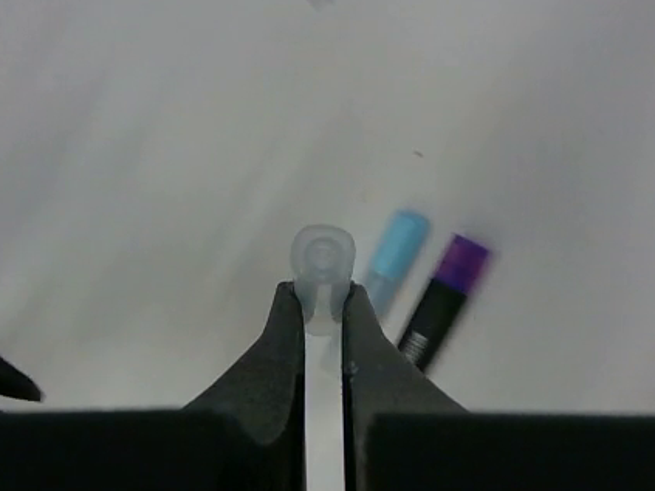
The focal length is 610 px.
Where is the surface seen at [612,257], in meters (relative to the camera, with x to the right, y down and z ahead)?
(0.172, 0.007, 0.361)

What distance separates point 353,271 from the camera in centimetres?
41.8

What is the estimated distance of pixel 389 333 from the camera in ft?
1.31

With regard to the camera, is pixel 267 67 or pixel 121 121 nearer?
pixel 267 67

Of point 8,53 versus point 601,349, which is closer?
point 601,349

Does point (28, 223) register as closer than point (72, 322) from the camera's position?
No

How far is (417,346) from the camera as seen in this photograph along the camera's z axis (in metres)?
0.38

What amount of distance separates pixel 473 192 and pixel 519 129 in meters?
0.05

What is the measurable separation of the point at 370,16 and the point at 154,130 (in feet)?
0.66

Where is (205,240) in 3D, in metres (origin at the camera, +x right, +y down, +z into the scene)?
(-0.093, -0.004, 0.463)

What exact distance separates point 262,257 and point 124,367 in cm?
13.7

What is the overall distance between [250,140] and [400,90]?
0.12 metres

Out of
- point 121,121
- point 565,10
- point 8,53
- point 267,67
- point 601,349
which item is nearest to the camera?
point 601,349

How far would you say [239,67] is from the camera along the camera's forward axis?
486 mm

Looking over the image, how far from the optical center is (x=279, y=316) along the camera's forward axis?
12.0 centimetres

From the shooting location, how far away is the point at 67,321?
49.3 centimetres

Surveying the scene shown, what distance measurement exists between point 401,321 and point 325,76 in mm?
193

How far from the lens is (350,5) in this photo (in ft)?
1.51

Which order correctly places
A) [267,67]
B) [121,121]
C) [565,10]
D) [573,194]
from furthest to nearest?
[121,121]
[267,67]
[565,10]
[573,194]

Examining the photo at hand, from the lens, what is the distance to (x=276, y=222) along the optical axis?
17.51 inches

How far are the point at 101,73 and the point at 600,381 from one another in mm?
468

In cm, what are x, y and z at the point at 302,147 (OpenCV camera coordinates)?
(-1.8, -7.3, 45.0)

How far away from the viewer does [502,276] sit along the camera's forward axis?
382mm
